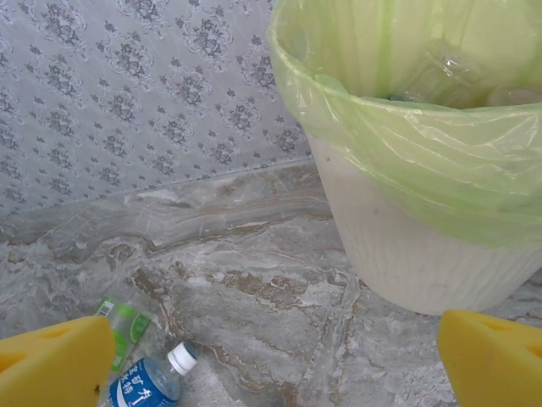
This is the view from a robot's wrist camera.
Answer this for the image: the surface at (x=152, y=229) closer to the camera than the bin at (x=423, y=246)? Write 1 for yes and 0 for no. 0
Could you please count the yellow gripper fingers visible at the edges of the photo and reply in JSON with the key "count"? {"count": 2}
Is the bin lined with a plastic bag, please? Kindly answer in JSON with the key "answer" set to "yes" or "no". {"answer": "yes"}
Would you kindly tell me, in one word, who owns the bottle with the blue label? Unknown
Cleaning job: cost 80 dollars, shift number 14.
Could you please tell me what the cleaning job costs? It costs 80 dollars.
